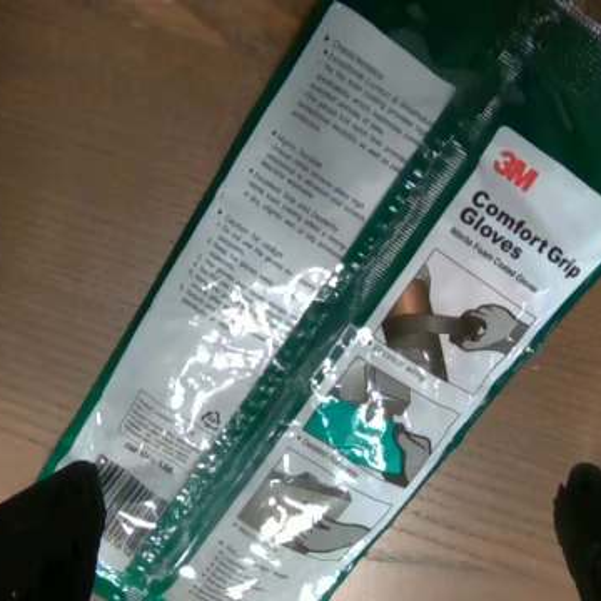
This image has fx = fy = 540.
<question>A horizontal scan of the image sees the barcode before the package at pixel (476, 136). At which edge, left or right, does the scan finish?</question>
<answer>right</answer>
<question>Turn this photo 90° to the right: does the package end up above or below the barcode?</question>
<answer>below</answer>
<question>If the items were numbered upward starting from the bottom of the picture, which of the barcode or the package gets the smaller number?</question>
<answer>the barcode</answer>
